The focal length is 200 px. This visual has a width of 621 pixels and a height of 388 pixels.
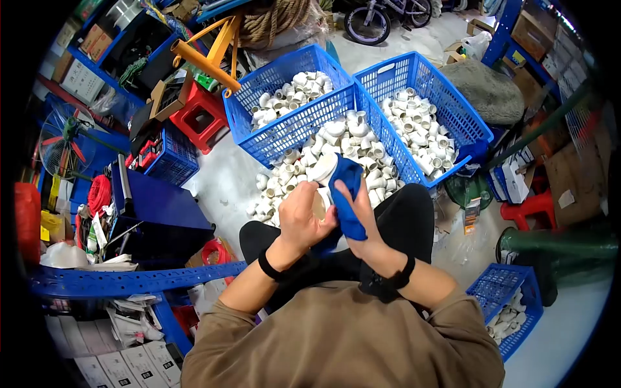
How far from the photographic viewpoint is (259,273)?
34.6cm

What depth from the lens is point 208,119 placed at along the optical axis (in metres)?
1.679

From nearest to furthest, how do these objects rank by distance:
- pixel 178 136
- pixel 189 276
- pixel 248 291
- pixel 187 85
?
pixel 248 291 < pixel 189 276 < pixel 187 85 < pixel 178 136

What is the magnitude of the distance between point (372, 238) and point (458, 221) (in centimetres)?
115.2

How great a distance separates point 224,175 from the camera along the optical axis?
1.404 meters

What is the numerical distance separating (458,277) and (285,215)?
127.8cm

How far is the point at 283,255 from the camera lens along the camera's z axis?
0.342m

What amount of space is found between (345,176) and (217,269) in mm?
852

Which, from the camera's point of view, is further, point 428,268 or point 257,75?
point 257,75

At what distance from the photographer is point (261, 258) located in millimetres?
363

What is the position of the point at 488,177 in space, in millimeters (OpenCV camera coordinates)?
(1204, -98, 1052)

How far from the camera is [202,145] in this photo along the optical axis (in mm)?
1422

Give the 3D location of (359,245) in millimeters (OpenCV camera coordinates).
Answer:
(59, 84, 297)

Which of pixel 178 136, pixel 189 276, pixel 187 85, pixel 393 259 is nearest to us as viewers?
pixel 393 259

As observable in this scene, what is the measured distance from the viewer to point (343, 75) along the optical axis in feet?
3.154

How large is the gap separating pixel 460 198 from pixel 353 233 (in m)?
1.173

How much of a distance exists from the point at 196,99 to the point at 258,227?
3.551ft

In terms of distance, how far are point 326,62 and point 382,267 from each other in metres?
1.218

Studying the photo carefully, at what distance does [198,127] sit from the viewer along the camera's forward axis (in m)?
1.629

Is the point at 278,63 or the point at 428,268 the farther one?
the point at 278,63

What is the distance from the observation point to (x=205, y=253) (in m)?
1.072

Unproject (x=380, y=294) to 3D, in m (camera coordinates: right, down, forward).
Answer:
(0.117, 0.202, 0.342)

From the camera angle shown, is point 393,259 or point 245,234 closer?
point 393,259
